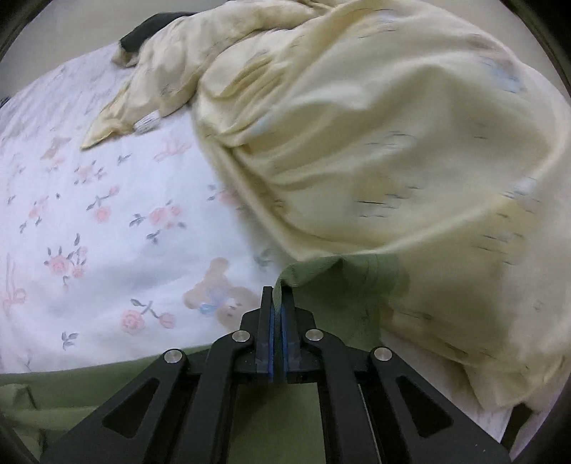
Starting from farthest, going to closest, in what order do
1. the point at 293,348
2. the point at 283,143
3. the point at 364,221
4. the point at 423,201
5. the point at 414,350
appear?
the point at 414,350
the point at 283,143
the point at 364,221
the point at 423,201
the point at 293,348

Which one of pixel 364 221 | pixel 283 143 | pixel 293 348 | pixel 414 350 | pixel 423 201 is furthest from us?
pixel 414 350

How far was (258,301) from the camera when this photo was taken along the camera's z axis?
0.175 meters

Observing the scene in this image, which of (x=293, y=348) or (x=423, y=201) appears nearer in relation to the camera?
(x=293, y=348)

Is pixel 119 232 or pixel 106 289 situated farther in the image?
pixel 119 232

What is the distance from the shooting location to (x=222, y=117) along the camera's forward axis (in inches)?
8.44

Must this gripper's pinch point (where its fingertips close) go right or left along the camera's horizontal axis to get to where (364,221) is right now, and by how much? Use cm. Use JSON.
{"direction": "right", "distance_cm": 5.3}

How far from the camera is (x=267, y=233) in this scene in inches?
7.94

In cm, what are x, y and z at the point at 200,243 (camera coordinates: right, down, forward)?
(-6.7, 0.5, 18.4)

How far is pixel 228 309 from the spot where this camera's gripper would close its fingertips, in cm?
5.8

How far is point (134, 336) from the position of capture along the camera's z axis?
13.2 cm

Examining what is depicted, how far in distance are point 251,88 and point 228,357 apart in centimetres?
22.3

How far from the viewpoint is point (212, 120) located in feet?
0.727

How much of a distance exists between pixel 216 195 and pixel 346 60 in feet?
0.544

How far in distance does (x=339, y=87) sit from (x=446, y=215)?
9.8 centimetres

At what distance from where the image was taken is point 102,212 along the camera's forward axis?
0.168 meters

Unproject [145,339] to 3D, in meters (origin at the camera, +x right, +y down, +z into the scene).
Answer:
(-0.101, 0.079, 0.134)

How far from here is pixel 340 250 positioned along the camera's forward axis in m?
0.147

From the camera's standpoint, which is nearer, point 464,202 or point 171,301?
point 464,202

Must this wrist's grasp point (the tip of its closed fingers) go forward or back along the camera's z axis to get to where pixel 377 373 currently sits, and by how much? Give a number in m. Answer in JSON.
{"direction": "back", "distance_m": 0.075}

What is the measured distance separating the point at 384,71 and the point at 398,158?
0.181ft

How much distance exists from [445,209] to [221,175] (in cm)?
20.0

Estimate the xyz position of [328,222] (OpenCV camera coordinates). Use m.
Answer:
(0.035, -0.011, 0.150)

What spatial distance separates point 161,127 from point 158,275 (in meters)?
0.209

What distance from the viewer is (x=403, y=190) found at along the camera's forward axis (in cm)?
10.8

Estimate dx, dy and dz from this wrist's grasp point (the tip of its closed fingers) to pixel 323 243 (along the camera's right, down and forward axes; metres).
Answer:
(0.033, -0.032, 0.030)

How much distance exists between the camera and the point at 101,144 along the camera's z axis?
0.210 m
